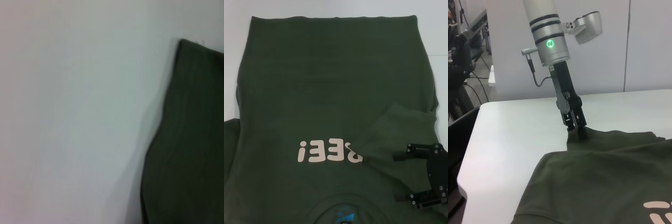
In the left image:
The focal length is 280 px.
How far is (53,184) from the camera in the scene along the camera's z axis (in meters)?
0.18

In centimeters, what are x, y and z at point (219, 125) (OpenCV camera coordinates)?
(8.7, 1.1, 23.2)

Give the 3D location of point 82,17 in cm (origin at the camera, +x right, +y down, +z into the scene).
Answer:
(-2.2, -7.0, 21.1)

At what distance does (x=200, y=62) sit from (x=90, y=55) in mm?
93

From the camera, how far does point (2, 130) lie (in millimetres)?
178

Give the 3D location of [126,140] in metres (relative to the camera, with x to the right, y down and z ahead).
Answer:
(0.011, 0.021, 0.203)

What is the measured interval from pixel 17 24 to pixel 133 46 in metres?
0.09

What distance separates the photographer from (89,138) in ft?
0.64

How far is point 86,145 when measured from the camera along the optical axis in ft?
0.63

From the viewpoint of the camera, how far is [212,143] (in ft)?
0.74

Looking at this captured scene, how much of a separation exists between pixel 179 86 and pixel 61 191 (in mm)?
119

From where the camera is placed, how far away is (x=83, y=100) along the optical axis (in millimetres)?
198

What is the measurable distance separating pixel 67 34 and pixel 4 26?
42 mm

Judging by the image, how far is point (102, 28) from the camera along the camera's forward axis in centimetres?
21.4

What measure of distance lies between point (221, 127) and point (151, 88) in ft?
0.23

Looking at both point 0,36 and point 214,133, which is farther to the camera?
point 214,133

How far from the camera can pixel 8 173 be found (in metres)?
0.17

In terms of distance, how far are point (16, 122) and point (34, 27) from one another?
0.220 ft

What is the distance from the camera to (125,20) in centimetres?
22.2
